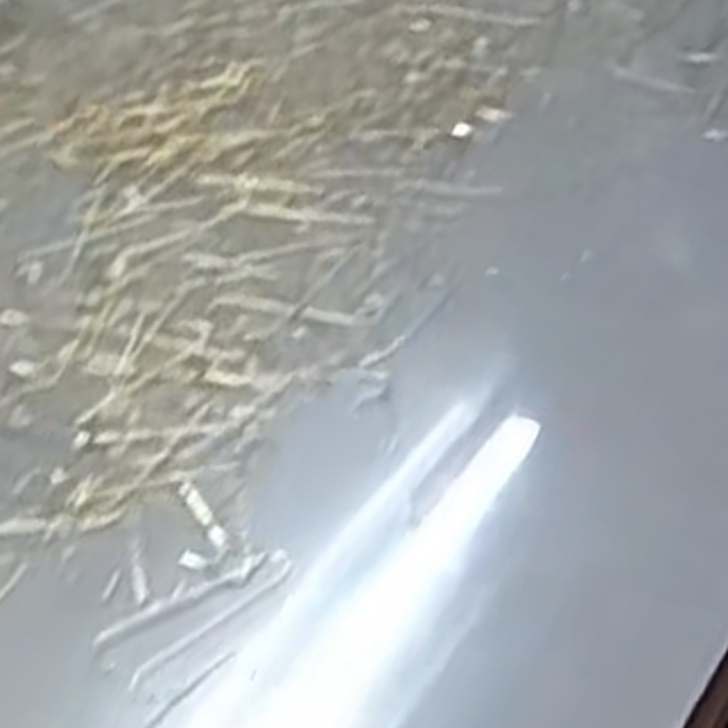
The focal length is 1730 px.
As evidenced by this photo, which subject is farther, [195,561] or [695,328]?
[695,328]

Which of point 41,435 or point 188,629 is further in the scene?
point 41,435

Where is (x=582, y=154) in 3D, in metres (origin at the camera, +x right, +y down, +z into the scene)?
(0.089, -0.085, 0.702)

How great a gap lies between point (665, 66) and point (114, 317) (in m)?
0.270

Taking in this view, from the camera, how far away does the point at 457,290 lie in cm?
63.7

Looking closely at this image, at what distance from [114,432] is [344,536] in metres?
0.095

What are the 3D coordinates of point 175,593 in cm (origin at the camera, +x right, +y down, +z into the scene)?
(-5.8, 7.1, 54.1)

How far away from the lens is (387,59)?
759 mm

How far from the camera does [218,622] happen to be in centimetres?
53.0

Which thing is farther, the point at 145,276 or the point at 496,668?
the point at 145,276

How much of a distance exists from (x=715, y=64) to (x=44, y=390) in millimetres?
320

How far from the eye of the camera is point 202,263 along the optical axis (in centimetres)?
65.7

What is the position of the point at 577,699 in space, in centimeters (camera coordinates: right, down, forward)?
(6.2, 9.7, 49.6)

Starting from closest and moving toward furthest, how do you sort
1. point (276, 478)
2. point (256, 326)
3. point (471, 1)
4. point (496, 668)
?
point (496, 668) < point (276, 478) < point (256, 326) < point (471, 1)

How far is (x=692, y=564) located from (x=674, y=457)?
0.151ft

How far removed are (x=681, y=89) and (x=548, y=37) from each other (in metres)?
0.075

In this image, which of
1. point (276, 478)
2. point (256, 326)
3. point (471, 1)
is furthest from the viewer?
point (471, 1)

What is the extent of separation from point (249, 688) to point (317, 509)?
2.87 inches

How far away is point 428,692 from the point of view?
49.7 centimetres

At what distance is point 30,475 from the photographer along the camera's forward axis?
58.4 centimetres

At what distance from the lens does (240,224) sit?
0.675 meters

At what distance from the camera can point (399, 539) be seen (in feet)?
1.814

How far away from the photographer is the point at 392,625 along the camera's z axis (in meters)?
0.530
